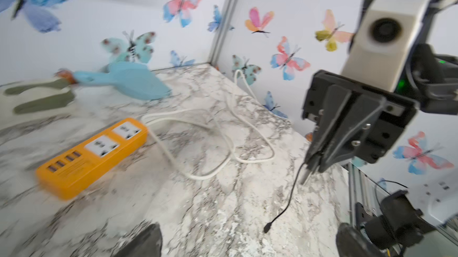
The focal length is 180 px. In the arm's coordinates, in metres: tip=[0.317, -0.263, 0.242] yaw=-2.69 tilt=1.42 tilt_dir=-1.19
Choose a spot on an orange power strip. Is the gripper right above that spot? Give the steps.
Orange power strip: pixel (72, 171)
Spot straight below the gripper: below the image
Offset right in the image ~ -0.186 m
Offset up in the image ~ 0.128 m
Image right, in the arm's axes = (cos(yaw), sin(yaw)) = (cos(-2.69), sin(-2.69)) = (-0.900, -0.436)
Image up, in the arm's axes = (-sin(yaw), cos(yaw)) = (0.436, -0.900)
Move = offset right * image right + offset up * image up = -0.186 * (-0.900, -0.436) + 0.128 * (0.436, -0.900) = (0.223, -0.034) m
Goal = tip + move = (0.317, -0.263) + (0.223, -0.034) = (0.540, -0.297) m
Distance to move = sqrt(0.223**2 + (-0.034)**2) = 0.226 m
Lined up (within 0.02 m)? 0.226 >= 0.02, so no
